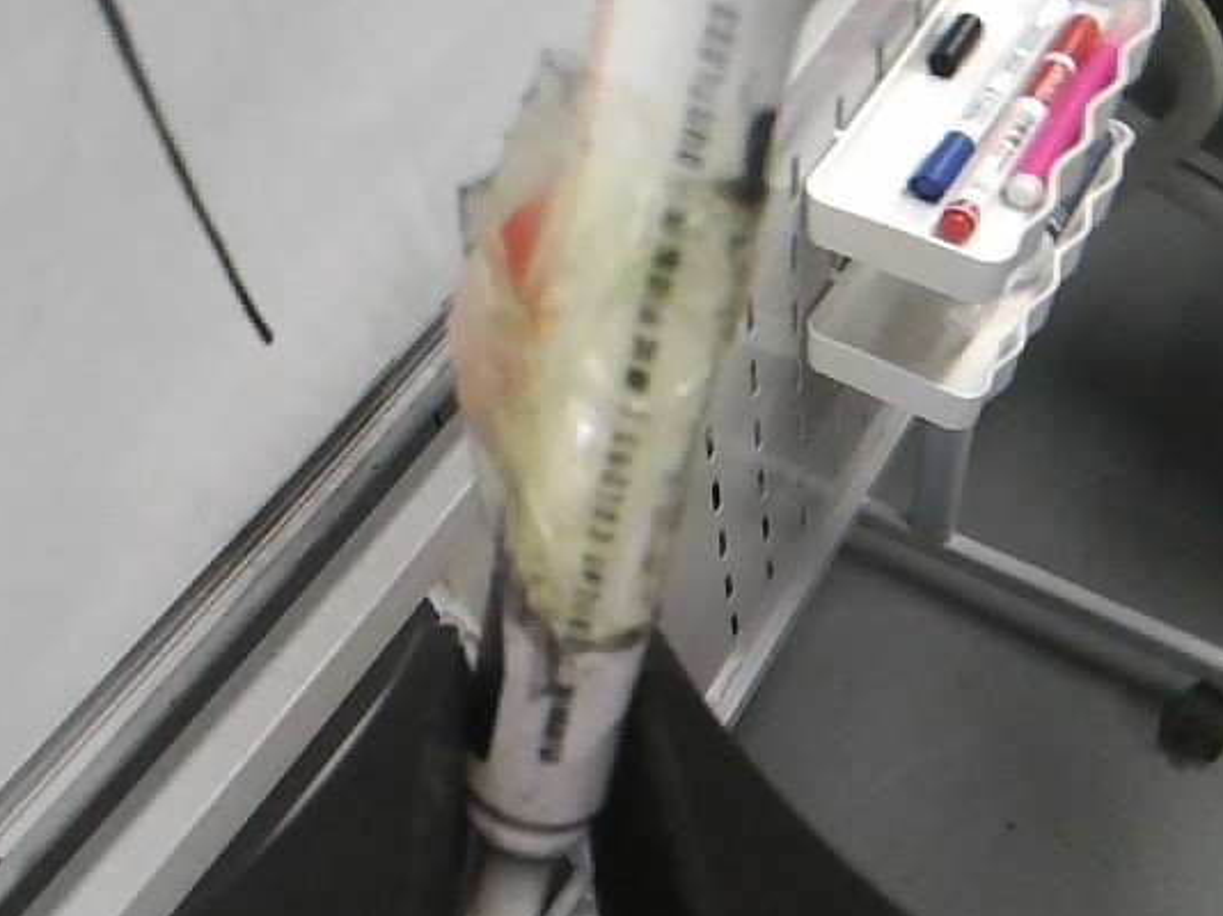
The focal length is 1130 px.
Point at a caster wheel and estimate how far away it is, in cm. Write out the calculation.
Location: (1192, 722)
Endpoints: (1177, 765), (1216, 687)
Span in the image = √((1216 − 1177)² + (765 − 687)²) = 87 px
True span ≈ 7.5 cm
Distance = focal length × true span ÷ span in the image = 1130 × 7.5 ÷ 87 = 97.4 cm
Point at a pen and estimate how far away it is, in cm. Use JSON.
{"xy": [1056, 76], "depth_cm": 49.6}
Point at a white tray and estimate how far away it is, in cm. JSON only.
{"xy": [843, 198], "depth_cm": 46.7}
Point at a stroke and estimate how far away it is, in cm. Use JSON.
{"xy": [161, 124], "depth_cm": 18.7}
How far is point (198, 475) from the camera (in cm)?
22.6
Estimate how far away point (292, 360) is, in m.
0.236
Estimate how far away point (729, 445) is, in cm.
51.2
